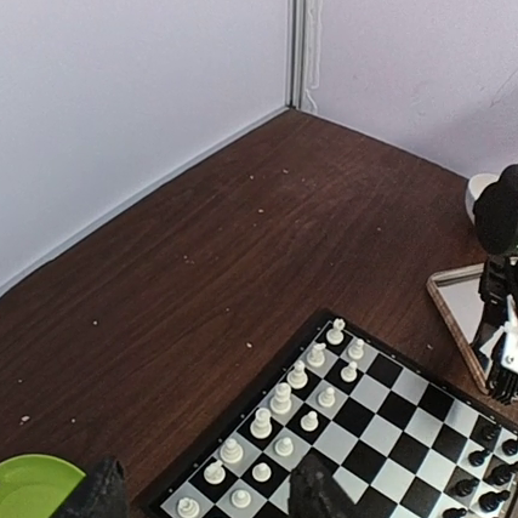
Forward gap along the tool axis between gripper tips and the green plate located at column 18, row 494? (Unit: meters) 0.134 m forward.
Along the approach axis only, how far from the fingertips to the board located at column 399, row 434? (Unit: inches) About 6.8 in along the axis.
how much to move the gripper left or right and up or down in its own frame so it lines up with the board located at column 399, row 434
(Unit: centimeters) In the tool frame, pointing the fingers straight at the board located at column 399, row 434 calls for a shift of 17.8 cm right and 19.2 cm down.
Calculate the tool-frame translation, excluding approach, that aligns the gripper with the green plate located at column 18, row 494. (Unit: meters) Aligning the claw with the green plate located at column 18, row 494 in the end effector's frame takes 0.176 m left and 0.240 m down.
